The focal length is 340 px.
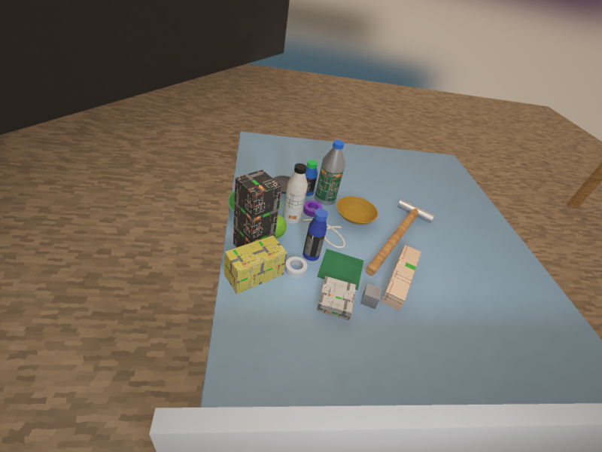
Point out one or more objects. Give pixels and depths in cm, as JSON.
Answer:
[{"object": "box", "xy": [401, 278], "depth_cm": 78.0}, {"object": "bottle", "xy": [330, 175], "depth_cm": 94.3}]

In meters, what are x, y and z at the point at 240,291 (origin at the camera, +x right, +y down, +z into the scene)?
(-0.130, 0.140, 0.724)

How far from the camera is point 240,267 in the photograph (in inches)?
26.84

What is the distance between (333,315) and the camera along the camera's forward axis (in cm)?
71.8

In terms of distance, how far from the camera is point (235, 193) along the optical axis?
730 mm

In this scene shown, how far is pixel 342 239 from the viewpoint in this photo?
0.90 meters

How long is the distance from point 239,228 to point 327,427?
532mm

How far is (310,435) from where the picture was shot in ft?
1.00

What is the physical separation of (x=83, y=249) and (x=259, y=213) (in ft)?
5.39

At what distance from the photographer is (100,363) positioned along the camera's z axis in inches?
57.19

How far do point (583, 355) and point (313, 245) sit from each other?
0.64 metres

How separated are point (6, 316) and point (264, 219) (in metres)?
1.56

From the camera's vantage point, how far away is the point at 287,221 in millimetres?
923

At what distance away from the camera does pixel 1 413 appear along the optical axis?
1.27 meters

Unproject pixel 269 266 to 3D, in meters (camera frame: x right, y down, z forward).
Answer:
(-0.069, 0.087, 0.727)

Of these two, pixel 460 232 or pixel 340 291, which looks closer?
pixel 340 291

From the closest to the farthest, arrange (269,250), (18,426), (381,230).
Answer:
(269,250) < (381,230) < (18,426)

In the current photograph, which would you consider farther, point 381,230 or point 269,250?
point 381,230
